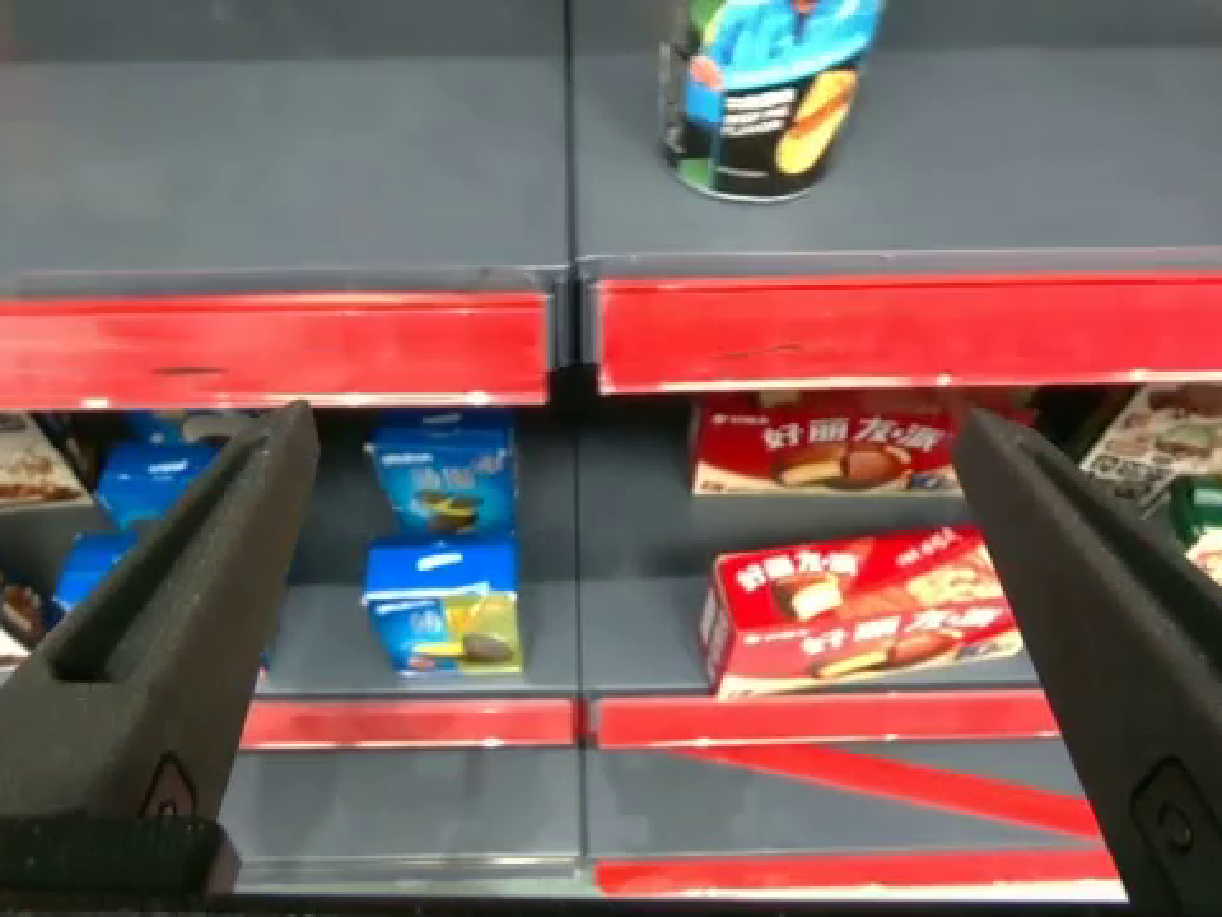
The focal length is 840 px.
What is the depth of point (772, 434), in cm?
63.6
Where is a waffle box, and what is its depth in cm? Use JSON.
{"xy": [831, 612], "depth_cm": 52.4}
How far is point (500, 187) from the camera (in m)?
0.328
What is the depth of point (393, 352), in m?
0.311
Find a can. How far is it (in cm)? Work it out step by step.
Pixel: (765, 54)
Edge pixels: (663, 100), (851, 100)
Size in the image = 851 - 663 = 188 px
True size: about 7.0 cm
Depth = focal length * true size / size in the image = 840 * 7.0 / 188 = 31.3 cm
